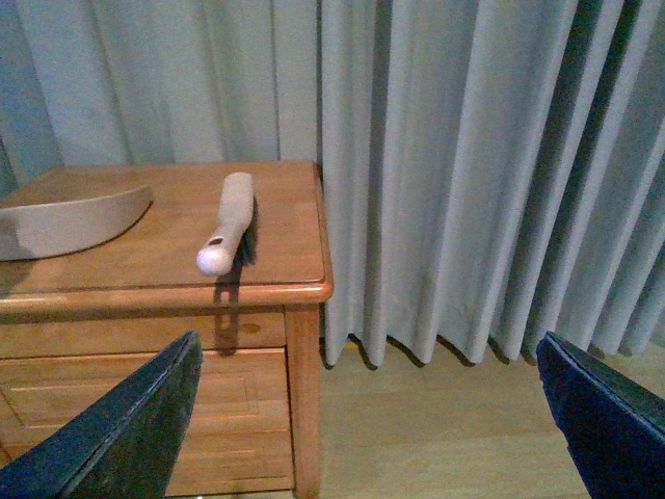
Of the brush at (231, 220) and the spot at pixel (48, 363), the camera is farther from the spot at pixel (48, 363).
The direct distance between the spot at pixel (542, 113) and the brush at (231, 220) works out to 22.6 inches.
The spot at pixel (111, 447) has a depth from the camera of 2.7 inches.
The spot at pixel (542, 113) lies at roughly 27.3 inches from the camera.
The vector from the spot at pixel (337, 312) to the spot at pixel (470, 205) has a length of 14.2 inches.
By my estimate, the spot at pixel (470, 205) is 32.2 inches from the camera.
